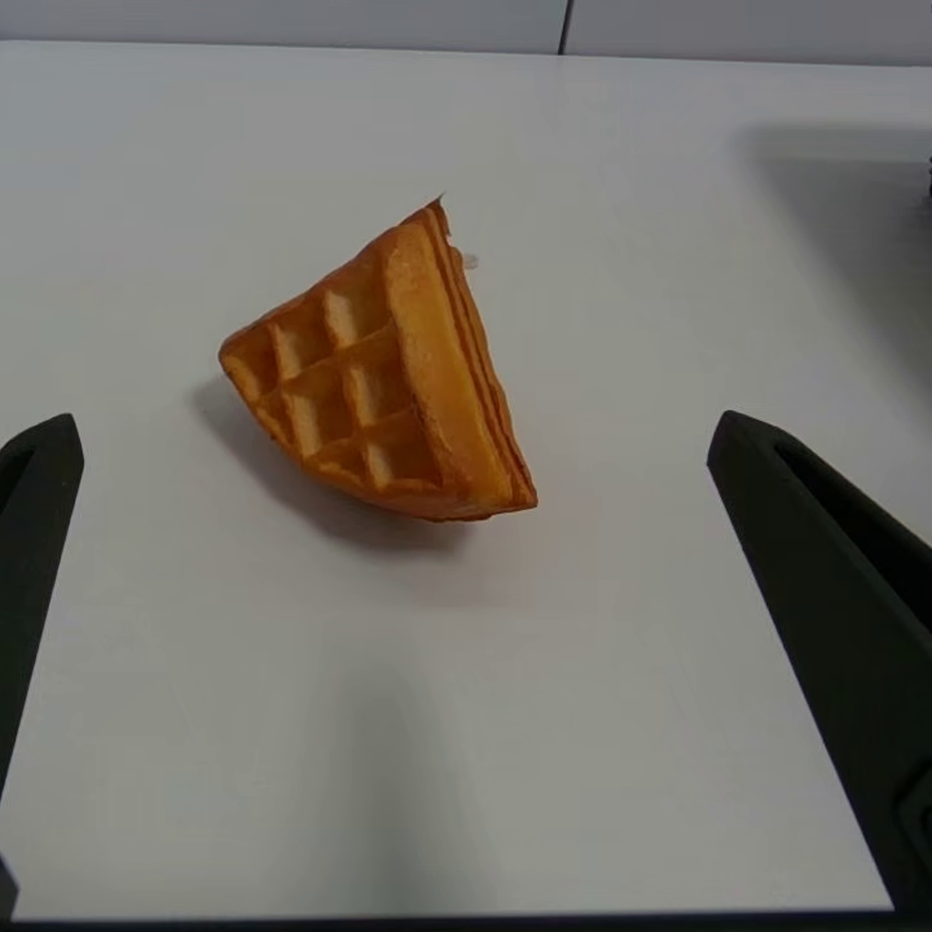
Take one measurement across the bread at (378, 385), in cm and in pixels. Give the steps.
True size ≈ 7.0 cm
Edges: (259, 423), (490, 351)
Size in pixels = sqrt((490 - 259)^2 + (423 - 351)^2) = 242 px
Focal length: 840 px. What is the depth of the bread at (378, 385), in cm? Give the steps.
Distance from the camera = focal length * true size / size in pixels = 840 * 7.0 / 242 = 24.3 cm
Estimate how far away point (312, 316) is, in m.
0.258
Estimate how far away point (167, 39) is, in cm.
58.3
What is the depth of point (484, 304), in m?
0.344
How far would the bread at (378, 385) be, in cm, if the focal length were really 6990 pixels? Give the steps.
Distance from the camera = focal length * true size / size in pixels = 6990 * 7.0 / 242 = 202.2 cm
